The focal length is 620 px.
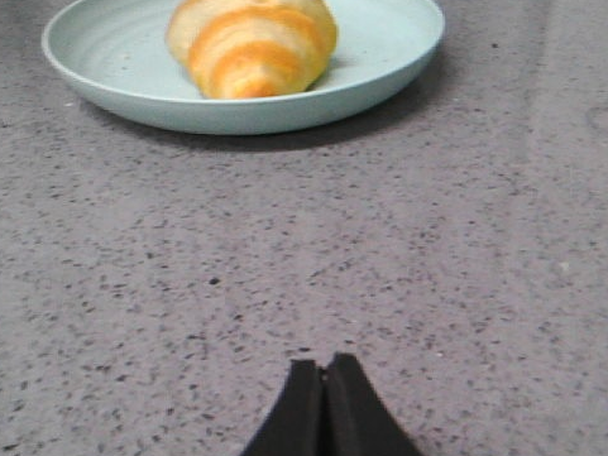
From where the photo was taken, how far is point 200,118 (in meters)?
0.257

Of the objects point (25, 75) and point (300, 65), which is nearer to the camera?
point (300, 65)

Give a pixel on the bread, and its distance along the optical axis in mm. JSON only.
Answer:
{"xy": [254, 33], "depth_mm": 272}

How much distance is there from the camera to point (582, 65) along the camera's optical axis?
0.336 meters

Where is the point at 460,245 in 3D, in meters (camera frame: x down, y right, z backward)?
(0.006, 0.055, -0.215)

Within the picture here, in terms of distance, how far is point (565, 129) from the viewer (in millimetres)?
279

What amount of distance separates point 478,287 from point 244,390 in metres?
0.082

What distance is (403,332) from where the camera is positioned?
0.182 meters

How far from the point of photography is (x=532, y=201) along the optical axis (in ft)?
0.769

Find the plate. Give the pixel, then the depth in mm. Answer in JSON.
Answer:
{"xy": [389, 33], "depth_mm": 349}

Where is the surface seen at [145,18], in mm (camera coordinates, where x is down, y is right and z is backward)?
(-123, -93, -372)

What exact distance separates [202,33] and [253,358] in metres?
0.168

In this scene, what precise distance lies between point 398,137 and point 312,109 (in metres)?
0.043

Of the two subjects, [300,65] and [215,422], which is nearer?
[215,422]

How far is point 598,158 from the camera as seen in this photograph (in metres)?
0.259

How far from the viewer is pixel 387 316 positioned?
0.618 feet

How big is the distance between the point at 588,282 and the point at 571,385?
46 millimetres

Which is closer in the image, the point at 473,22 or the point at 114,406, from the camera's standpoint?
the point at 114,406

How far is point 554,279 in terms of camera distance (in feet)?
0.654
